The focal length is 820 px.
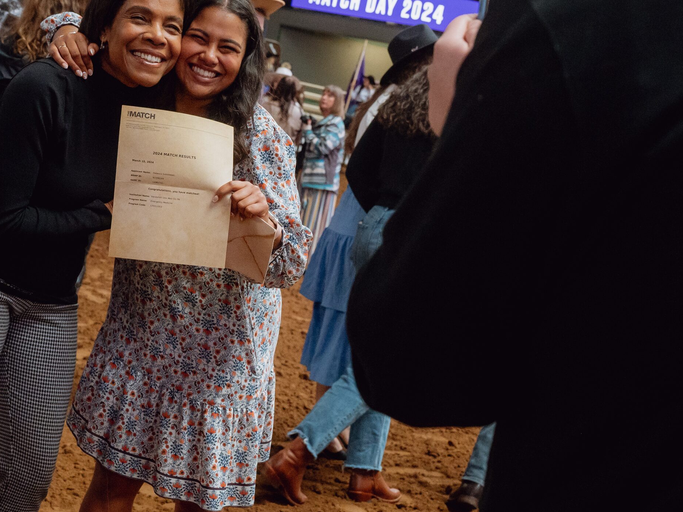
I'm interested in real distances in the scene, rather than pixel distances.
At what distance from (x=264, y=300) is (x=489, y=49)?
1568 millimetres

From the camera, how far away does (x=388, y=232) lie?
750mm

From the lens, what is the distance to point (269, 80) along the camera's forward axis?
986cm

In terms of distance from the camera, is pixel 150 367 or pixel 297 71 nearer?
pixel 150 367

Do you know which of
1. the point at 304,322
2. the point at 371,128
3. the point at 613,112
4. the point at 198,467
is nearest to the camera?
the point at 613,112

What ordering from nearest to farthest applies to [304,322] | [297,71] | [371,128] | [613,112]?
[613,112]
[371,128]
[304,322]
[297,71]

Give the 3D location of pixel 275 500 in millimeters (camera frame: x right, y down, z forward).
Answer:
(-286, 1054, 3530)

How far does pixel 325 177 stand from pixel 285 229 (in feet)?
18.4

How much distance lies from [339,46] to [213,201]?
70.2 feet

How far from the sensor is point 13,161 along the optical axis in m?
1.88

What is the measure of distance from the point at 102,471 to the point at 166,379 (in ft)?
1.06

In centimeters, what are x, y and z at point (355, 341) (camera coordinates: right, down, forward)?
(1, 8, 77)

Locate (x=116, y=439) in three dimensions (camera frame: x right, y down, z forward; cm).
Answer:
(-59, 48, 211)

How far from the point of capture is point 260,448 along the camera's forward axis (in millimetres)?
2222

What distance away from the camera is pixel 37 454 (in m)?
2.09

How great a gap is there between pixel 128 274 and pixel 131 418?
1.24 ft

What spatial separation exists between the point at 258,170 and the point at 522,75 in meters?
1.58

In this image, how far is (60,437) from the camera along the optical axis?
2.15 meters

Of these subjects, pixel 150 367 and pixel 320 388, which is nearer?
pixel 150 367

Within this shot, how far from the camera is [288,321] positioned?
6604mm

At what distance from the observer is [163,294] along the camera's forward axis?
2.11 m

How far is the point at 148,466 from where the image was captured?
211 centimetres

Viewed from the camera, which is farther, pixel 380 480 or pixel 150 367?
pixel 380 480
